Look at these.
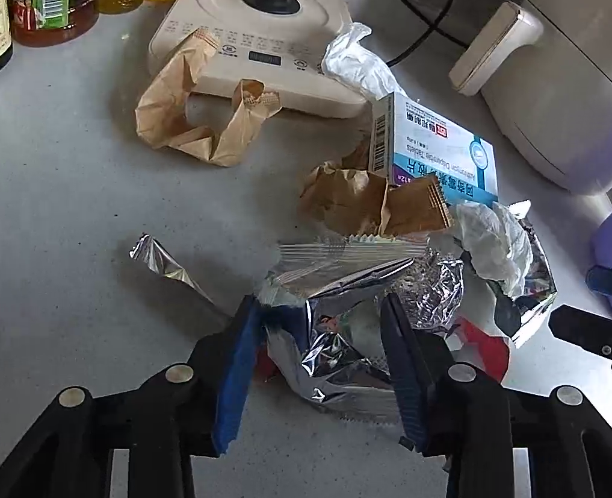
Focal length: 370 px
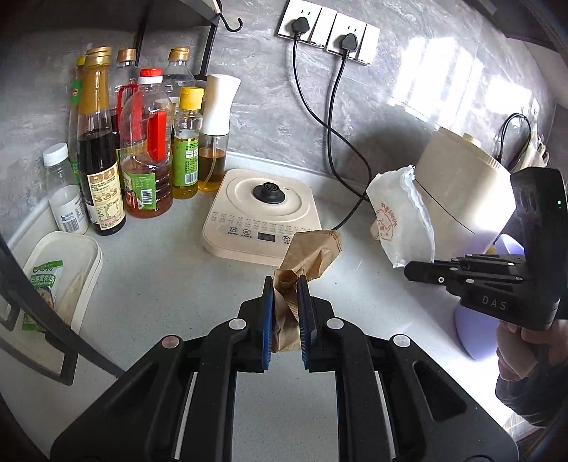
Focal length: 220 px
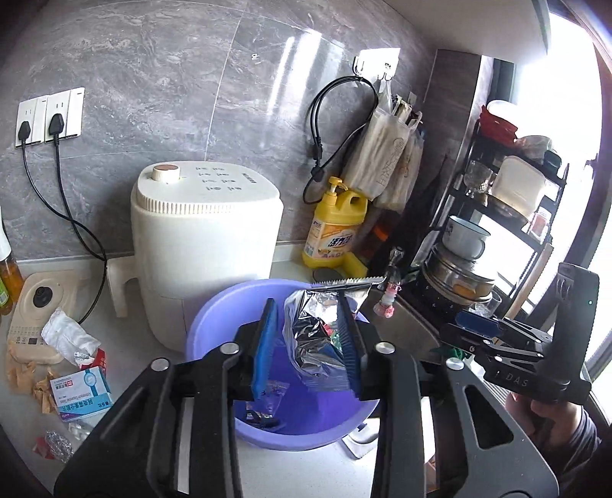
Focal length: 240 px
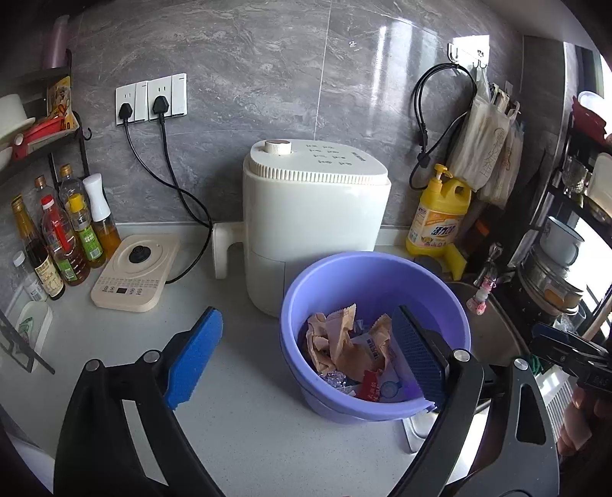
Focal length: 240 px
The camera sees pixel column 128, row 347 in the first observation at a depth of 14.8 centimeters.
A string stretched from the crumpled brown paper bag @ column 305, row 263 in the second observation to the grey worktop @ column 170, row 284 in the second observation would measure 16.8 centimeters.
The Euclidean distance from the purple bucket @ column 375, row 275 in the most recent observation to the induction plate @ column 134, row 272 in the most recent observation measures 45.0 centimeters.
